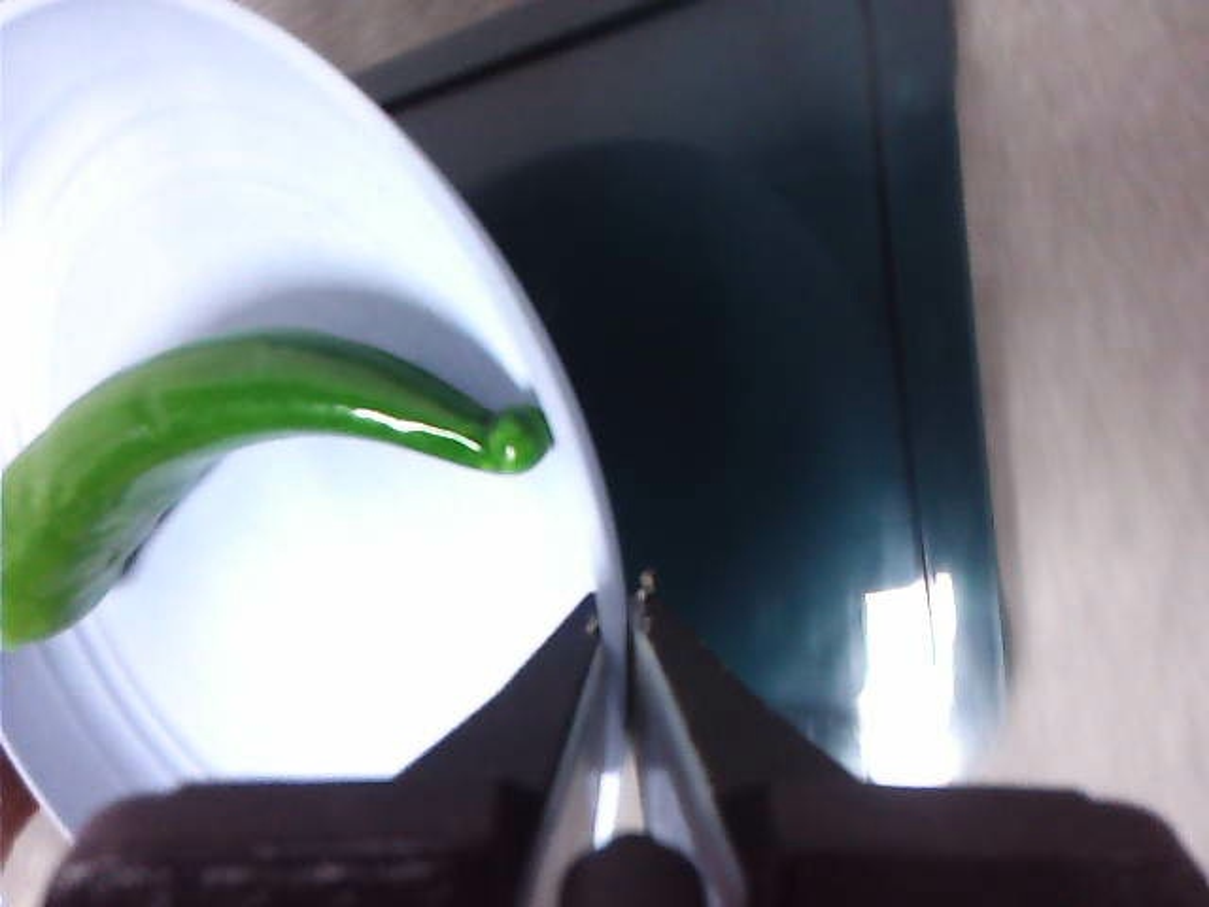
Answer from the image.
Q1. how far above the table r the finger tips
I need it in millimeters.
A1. 68 mm

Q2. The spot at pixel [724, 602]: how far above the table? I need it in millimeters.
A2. 0 mm

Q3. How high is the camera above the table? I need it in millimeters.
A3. 171 mm

